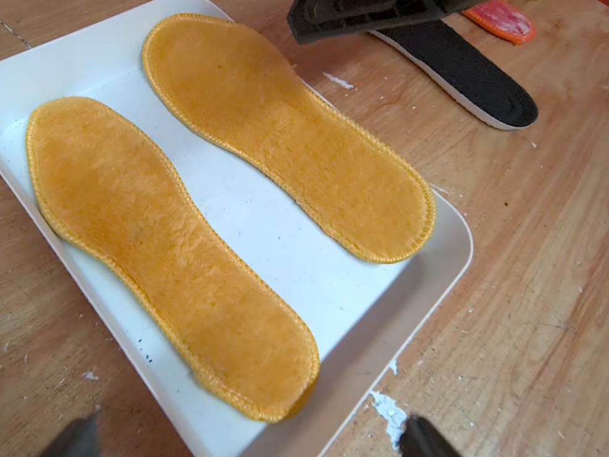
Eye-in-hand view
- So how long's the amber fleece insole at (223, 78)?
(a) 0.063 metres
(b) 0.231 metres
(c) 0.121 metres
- (b) 0.231 metres
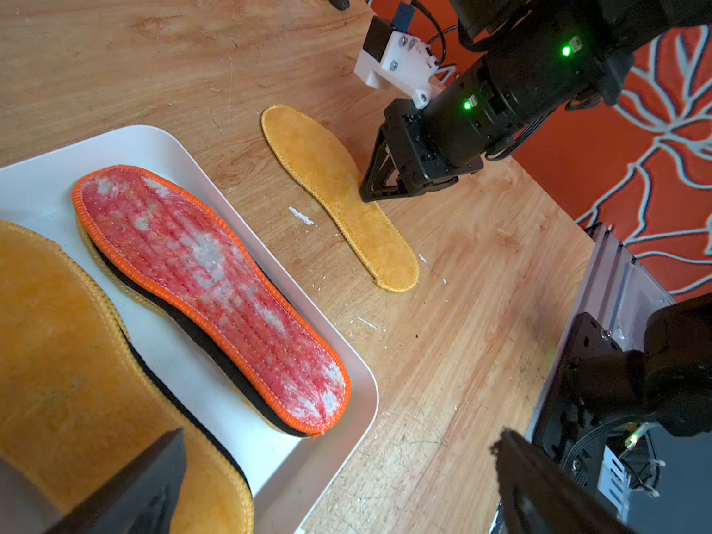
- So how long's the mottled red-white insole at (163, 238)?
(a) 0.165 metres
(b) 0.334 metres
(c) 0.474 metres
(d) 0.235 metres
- (d) 0.235 metres
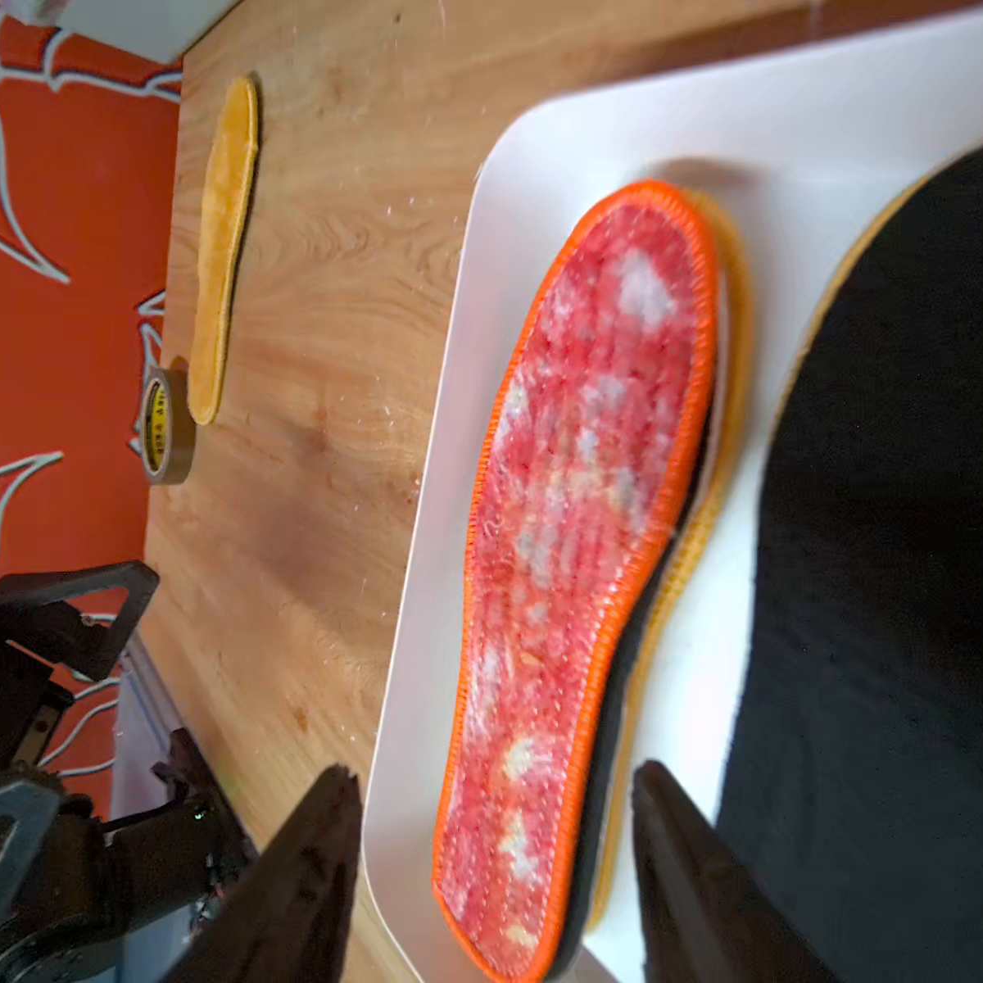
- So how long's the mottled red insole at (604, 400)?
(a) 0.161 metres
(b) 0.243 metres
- (b) 0.243 metres
